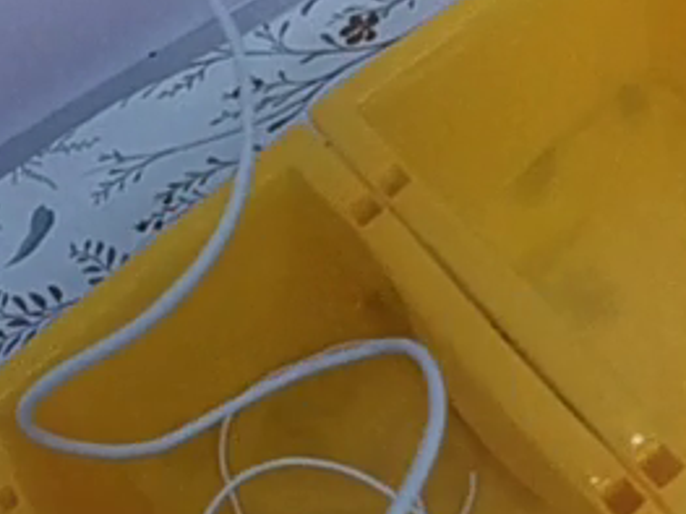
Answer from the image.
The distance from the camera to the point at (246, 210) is 9 inches.
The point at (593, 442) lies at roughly 6 inches from the camera.
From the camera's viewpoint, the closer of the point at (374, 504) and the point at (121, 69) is the point at (374, 504).
